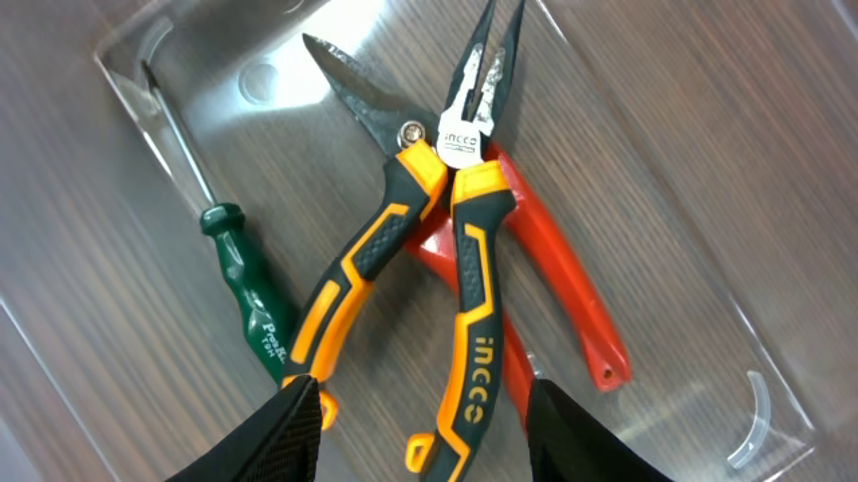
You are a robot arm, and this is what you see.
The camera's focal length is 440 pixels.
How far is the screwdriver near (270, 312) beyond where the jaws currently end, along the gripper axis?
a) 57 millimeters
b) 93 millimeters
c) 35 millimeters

a)

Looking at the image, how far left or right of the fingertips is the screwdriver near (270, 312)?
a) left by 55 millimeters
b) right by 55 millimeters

a)

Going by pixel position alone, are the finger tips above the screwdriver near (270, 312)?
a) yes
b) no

b)

